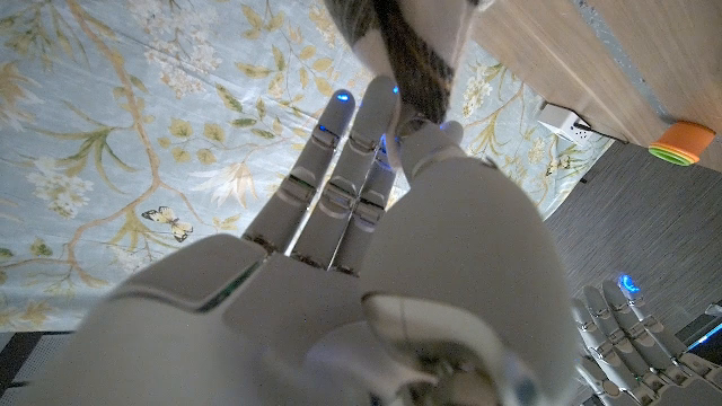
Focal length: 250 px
The spot at pixel (221, 17) — depth (inches)? Digits only.
14.6
I want to know how far the spot at pixel (207, 219) is from the spot at pixel (167, 58). (in inches) Digits only.
10.6
Check whether the distance from the camera to the spot at pixel (577, 43) is below 9 inches.
Nope.
Who is nearer to the camera, the spot at pixel (537, 24) or the spot at pixel (207, 219)?
spot at pixel (537, 24)
Between the spot at pixel (167, 58) and the spot at pixel (91, 210), which is nearer the lens?
spot at pixel (167, 58)
Tell me how far into the scene the spot at pixel (556, 124) sits, measured from the camera. (in inches) Digits only.
25.1
Calculate the distance from the spot at pixel (577, 43) to the spot at pixel (91, 210). (in inches) Digits only.
31.2
Roughly how far is the spot at pixel (537, 24) from the spot at pixel (556, 124) in the actual scene (inches)? Digits only.
15.7
